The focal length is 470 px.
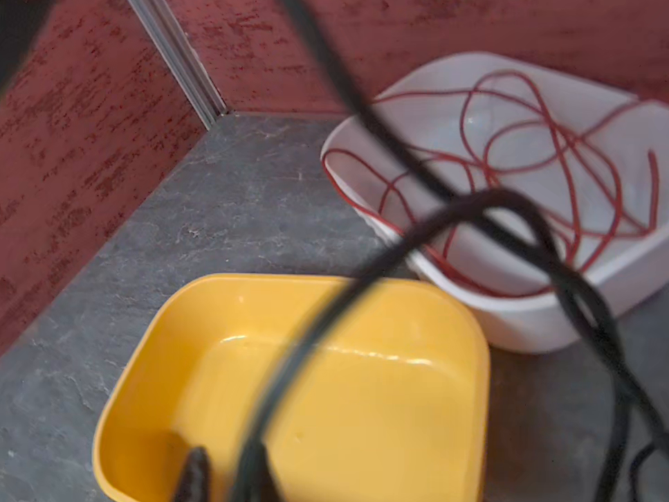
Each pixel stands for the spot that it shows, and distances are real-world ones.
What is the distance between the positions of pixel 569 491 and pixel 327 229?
0.254 metres

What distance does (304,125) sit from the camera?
1.953 ft

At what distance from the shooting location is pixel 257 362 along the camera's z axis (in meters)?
0.384

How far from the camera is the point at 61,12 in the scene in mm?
545

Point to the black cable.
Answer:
(318,324)

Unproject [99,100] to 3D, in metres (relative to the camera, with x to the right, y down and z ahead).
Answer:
(-0.343, -0.207, 0.612)

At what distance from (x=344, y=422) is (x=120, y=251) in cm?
39.1

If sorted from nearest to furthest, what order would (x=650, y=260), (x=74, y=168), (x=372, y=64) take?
(x=650, y=260) < (x=372, y=64) < (x=74, y=168)

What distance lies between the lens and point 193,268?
0.499 m

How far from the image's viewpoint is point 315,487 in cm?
31.1

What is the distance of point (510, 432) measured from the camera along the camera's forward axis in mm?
303

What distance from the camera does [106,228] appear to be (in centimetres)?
66.5

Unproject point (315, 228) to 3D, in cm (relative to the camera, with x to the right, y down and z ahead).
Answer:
(-2.3, -2.2, 46.8)

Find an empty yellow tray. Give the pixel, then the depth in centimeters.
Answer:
[354, 417], 33.1 centimeters

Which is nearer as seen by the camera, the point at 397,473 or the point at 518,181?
the point at 397,473

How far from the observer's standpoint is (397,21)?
0.465 m

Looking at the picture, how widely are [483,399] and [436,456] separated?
71mm

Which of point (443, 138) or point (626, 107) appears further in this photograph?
point (443, 138)

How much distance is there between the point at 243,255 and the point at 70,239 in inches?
12.87
